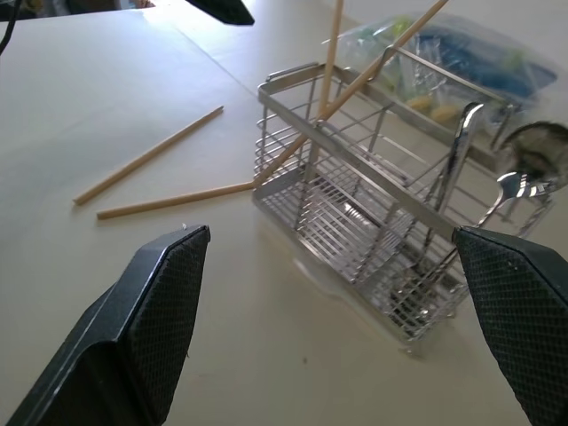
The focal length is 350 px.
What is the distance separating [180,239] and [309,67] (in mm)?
250

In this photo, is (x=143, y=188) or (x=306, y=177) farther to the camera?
(x=143, y=188)

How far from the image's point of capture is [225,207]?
37.3 cm

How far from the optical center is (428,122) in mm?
266

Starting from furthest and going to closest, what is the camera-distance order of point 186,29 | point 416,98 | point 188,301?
point 186,29 > point 416,98 > point 188,301

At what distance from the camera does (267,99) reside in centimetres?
27.4

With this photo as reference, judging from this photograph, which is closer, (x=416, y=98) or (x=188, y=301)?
(x=188, y=301)

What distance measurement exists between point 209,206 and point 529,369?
328 mm

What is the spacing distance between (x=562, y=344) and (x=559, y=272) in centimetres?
1.4

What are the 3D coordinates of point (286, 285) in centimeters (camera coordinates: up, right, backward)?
(-6.5, 0.6, -31.6)

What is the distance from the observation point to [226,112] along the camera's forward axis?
49.3 centimetres

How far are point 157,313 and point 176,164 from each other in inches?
14.29

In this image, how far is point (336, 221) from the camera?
0.361 m

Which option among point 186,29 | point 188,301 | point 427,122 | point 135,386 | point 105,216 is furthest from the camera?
point 186,29

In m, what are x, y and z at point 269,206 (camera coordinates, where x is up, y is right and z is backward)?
(0.007, -0.010, -0.362)

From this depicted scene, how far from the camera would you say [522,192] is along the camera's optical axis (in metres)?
0.231

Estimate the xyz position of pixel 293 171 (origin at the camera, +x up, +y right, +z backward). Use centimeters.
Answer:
(4.1, 1.4, -35.0)

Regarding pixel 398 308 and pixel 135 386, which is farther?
pixel 398 308

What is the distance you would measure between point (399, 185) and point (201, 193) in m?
0.228

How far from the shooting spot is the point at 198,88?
530 millimetres

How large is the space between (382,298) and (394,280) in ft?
0.062

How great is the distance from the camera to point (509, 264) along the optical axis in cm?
7.6

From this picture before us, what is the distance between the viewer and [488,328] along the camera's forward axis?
0.275 ft
